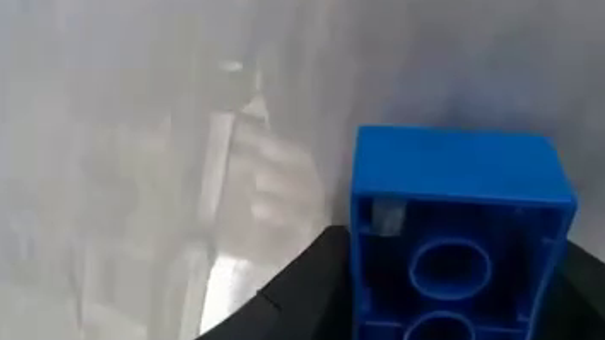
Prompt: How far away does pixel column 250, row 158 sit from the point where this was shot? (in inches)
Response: 4.2 inches

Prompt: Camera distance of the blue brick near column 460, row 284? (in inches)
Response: 3.2 inches

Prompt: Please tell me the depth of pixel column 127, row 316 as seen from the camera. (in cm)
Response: 13.3 centimetres

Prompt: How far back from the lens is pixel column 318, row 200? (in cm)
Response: 10.8 centimetres

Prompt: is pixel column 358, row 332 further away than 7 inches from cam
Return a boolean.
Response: false

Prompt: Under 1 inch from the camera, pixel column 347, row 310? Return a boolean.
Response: false

